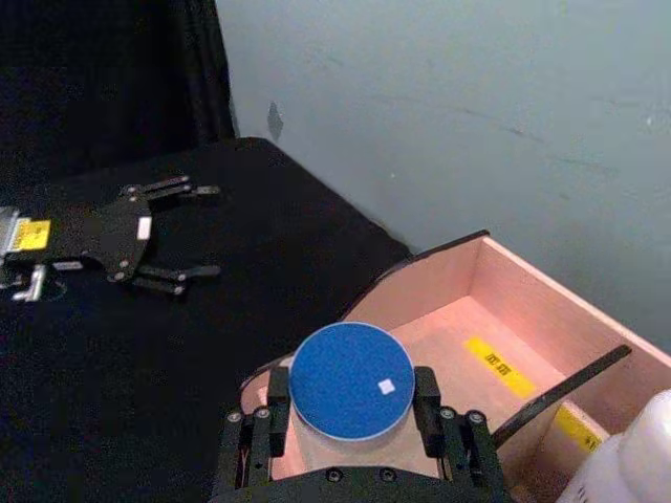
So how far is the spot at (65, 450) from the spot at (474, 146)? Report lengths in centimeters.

41.6

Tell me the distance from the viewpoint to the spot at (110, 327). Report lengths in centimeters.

41.3

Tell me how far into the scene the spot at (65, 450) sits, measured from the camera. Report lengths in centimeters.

31.2

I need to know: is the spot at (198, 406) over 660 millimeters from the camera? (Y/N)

N

